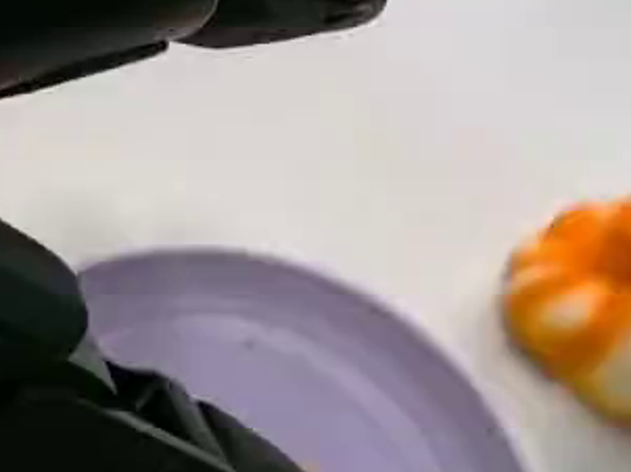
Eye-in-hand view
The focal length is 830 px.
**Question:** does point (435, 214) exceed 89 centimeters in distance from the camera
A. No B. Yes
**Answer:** A. No

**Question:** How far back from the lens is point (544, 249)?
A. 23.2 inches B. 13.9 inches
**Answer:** B. 13.9 inches

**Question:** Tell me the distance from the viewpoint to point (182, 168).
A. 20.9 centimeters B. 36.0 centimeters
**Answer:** B. 36.0 centimeters

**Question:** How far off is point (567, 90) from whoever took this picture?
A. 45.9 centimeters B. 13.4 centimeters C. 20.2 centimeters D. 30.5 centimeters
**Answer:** A. 45.9 centimeters

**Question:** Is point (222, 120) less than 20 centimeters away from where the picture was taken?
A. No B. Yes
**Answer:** A. No

